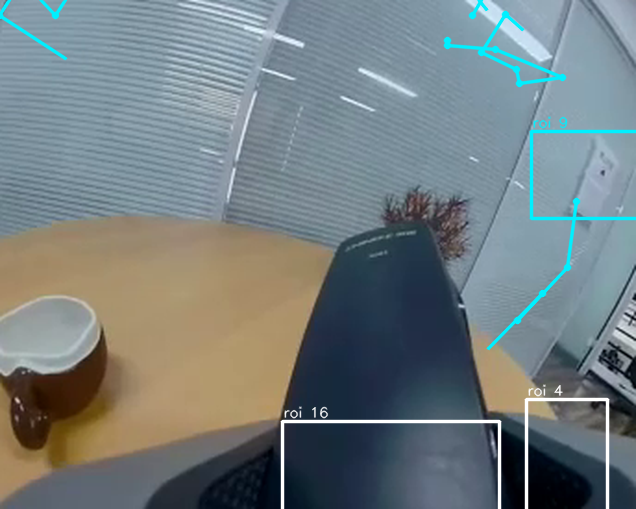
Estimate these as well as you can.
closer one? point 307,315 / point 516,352 point 307,315
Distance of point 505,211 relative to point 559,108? 24.5 inches
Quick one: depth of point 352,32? 31.9 inches
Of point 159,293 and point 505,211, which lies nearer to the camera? point 159,293
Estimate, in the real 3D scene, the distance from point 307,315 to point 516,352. 69.8 inches
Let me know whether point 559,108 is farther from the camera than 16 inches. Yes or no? yes
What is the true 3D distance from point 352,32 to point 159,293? 36.8 inches
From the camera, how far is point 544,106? 37.4 inches
